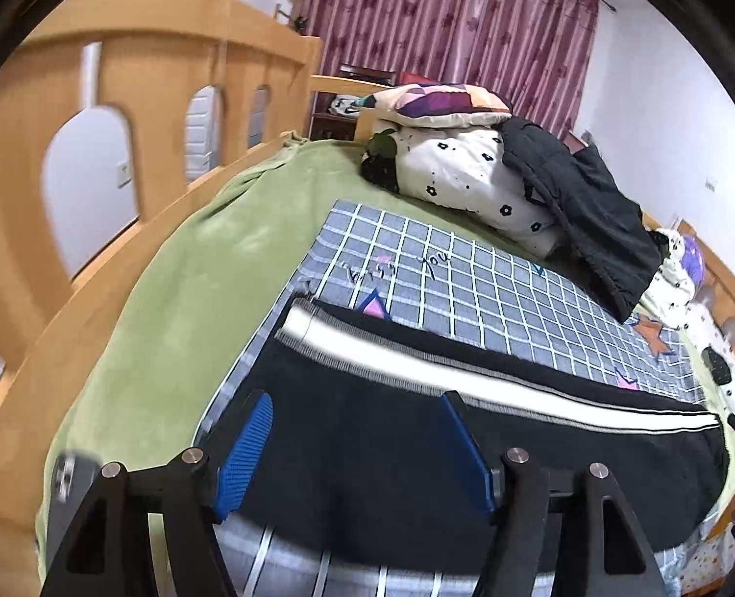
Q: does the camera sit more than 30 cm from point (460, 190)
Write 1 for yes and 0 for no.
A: 1
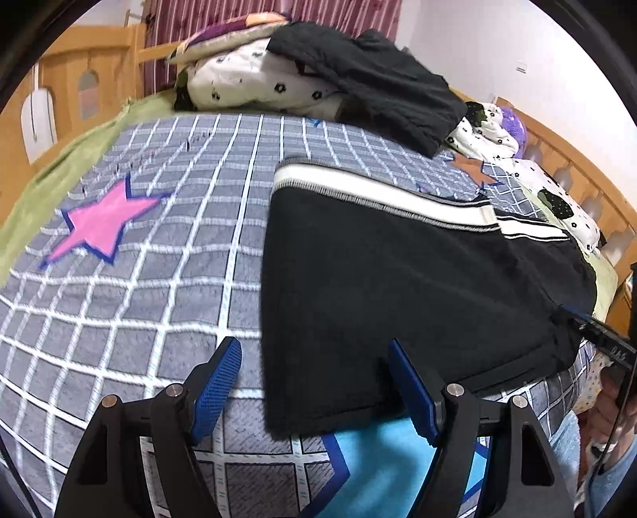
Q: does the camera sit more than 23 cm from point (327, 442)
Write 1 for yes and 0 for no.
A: 0
